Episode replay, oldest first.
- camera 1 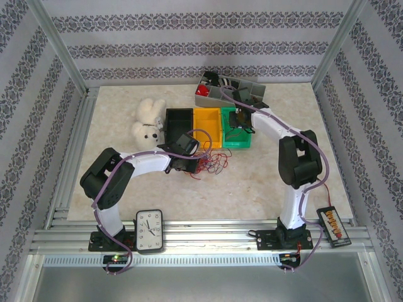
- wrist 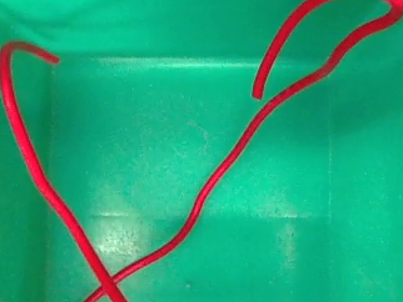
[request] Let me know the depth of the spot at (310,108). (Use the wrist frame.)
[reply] Roughly 17.1cm from the viewpoint.
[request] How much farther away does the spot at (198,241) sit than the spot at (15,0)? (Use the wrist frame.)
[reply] The spot at (198,241) is farther by 5.0cm.
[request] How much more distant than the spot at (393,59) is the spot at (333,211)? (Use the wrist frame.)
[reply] It's 5.5cm farther away.
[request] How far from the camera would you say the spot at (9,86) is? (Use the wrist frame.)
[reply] I'd say 13.5cm.
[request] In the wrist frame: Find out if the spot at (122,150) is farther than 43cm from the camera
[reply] No
